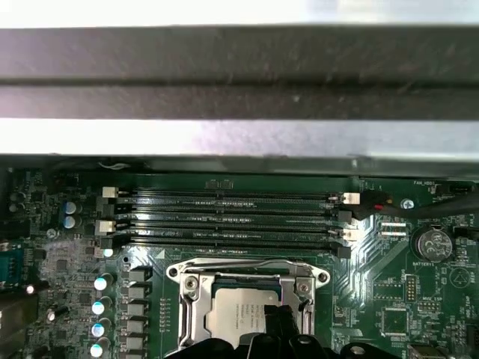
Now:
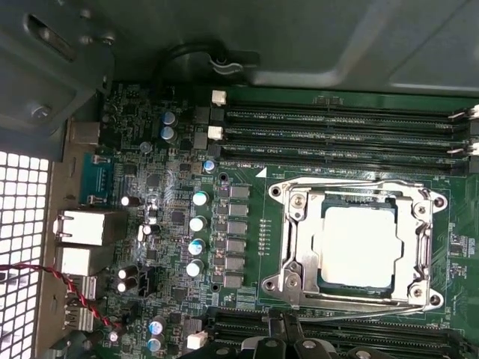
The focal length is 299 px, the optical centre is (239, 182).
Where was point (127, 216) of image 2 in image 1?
[37, 299]
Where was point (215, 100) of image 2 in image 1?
[106, 196]
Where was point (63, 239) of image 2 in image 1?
out of view
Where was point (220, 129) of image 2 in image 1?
[111, 223]
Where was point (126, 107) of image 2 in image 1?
[34, 194]
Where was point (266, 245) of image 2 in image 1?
[167, 322]
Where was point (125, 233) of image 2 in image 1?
[36, 315]
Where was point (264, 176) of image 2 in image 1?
[163, 257]
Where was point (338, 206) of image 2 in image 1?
[227, 287]
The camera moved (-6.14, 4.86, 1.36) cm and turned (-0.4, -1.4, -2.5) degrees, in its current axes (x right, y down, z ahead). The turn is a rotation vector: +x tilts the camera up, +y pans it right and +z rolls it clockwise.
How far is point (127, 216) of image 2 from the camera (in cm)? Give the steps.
Same point in image 1: (37, 299)
Lens distortion: small
Without the rotation = (37, 299) rotated by (0.4, 1.4, 2.5) degrees = (43, 286)
Parallax in x = 43 - 127 = -84 px
Pixels from centre = 43 - 239 = -196 px
Depth = (focal length * move right - pixels from centre * move ahead) / parallax = (299 * (-6.14) - (-196) * 1.36) / (-84) = (-1835.86 - (-266.56)) / (-84) = -1569.3 / (-84) = 18.7 cm
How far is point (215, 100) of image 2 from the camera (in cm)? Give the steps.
Same point in image 1: (106, 196)
Lens distortion: small
Without the rotation = (106, 196) rotated by (0.4, 1.4, 2.5) degrees = (114, 188)
Parallax in x = 114 - 215 = -101 px
Pixels from centre = 114 - 239 = -125 px
Depth = (focal length * move right - pixels from centre * move ahead) / parallax = (299 * (-6.14) - (-125) * 1.36) / (-101) = (-1835.86 - (-170)) / (-101) = -1665.86 / (-101) = 16.5 cm
